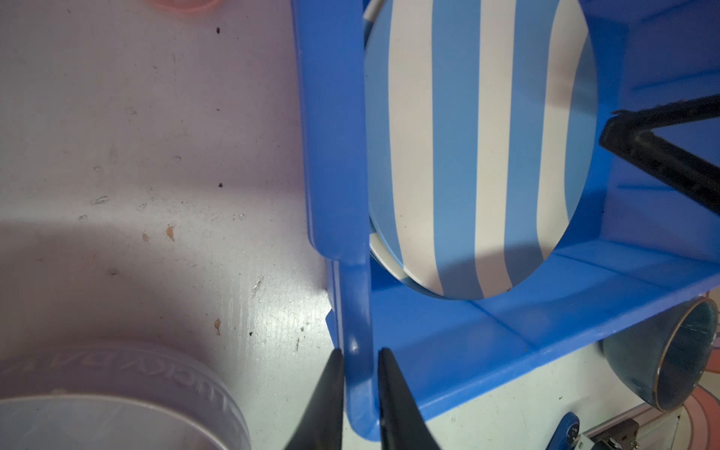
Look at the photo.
> wrist cam: the blue-and-white striped plate seen at (481, 83) above or below the jaws' center line, how far
Use inches.
up by 3.5
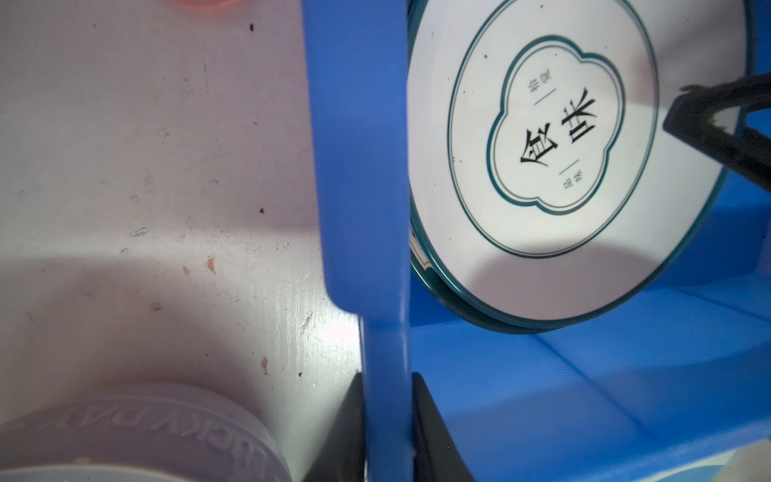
> wrist cam: the white lettered plate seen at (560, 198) above or below the jaws' center line, how far
Use inches.
up by 1.5
